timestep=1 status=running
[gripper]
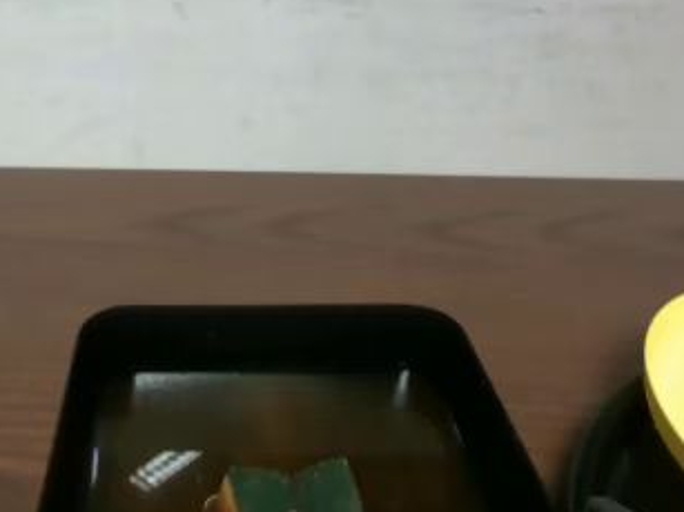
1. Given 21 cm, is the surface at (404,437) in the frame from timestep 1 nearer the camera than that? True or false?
false
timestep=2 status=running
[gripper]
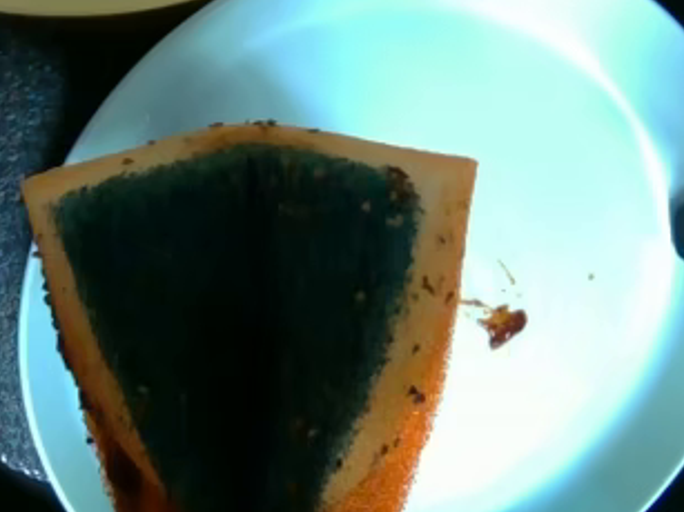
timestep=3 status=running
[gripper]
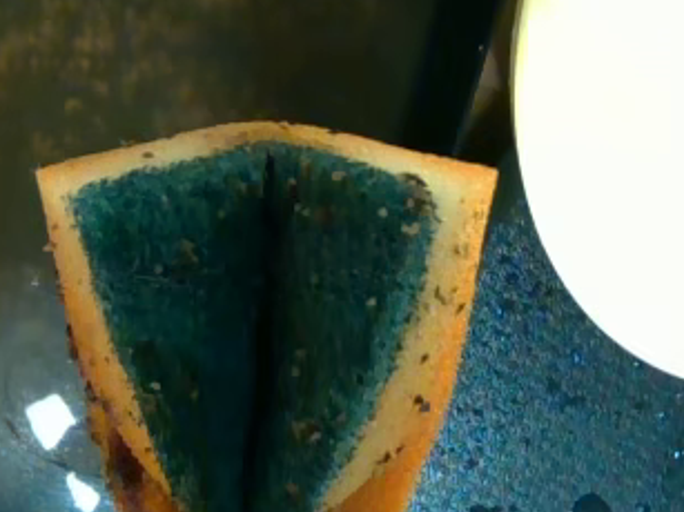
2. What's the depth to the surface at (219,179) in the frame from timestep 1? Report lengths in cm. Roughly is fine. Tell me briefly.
Looks like 59 cm.
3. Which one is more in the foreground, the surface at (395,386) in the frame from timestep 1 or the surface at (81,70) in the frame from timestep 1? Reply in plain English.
Going with the surface at (395,386) in the frame from timestep 1.
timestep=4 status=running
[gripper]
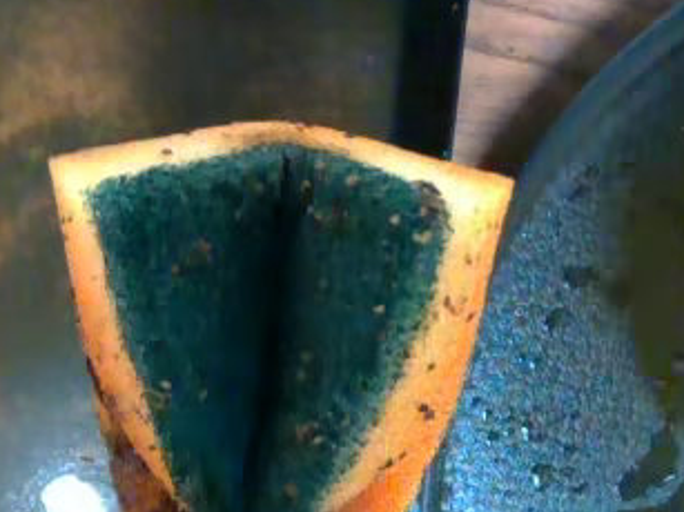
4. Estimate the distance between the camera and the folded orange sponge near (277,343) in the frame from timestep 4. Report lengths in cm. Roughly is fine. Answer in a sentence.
I'd estimate 8 cm.
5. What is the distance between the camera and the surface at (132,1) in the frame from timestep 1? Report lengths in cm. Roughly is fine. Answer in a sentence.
That's 52 cm.
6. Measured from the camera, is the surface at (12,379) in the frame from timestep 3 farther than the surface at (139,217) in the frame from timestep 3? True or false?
true
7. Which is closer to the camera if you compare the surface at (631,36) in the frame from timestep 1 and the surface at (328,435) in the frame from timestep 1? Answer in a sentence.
I'd say the surface at (328,435) in the frame from timestep 1.
